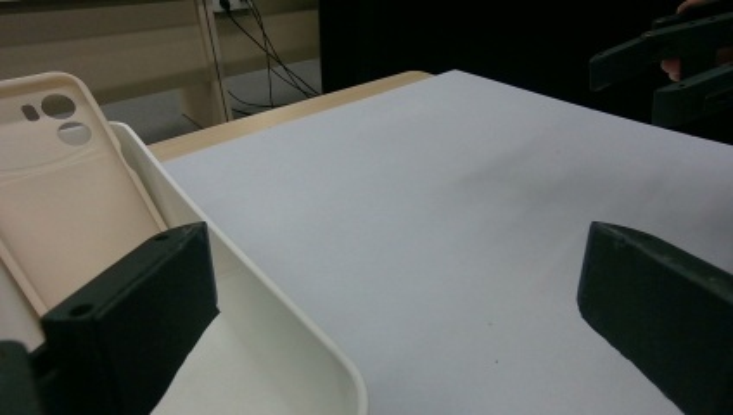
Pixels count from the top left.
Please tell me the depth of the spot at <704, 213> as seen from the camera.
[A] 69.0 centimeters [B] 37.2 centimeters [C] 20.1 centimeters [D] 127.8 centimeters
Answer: [B]
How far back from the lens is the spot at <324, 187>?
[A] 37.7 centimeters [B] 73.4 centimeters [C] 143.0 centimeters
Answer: [A]
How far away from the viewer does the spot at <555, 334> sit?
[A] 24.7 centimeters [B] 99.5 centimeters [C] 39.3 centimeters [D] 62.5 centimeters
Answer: [A]
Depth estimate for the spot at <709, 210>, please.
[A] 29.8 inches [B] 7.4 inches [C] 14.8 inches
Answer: [C]
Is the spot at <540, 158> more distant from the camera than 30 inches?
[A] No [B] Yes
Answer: [A]
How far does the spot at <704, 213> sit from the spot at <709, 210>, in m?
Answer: 0.011 meters.
